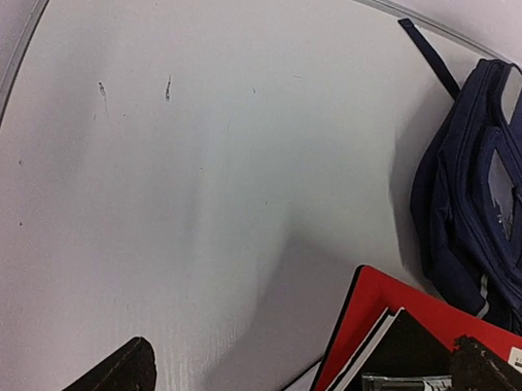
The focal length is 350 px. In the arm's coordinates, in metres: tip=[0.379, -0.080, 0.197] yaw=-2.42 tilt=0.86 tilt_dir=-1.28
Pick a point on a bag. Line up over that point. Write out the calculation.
Bag: pixel (499, 208)
Going straight down, the gripper lands at: (205, 313)
Gap right in the image ≈ 0.283 m
Gap up in the image ≈ 0.096 m
Image right, in the arm's axes = (cos(yaw), sin(yaw)) = (cos(-2.42), sin(-2.42)) = (-0.751, -0.661)
Image up, in the arm's axes = (-sin(yaw), cos(yaw)) = (0.661, -0.751)
Move = gap right · image right + gap up · image up = 0.283 · (-0.751, -0.661) + 0.096 · (0.661, -0.751) = (-0.149, -0.259) m
Target = tip + move = (0.379, -0.080) + (-0.149, -0.259) = (0.230, -0.339) m
Length of the move = √((-0.149)² + (-0.259)²) = 0.299 m
Lined up already (within 0.02 m)? 0.299 ≥ 0.02, so no
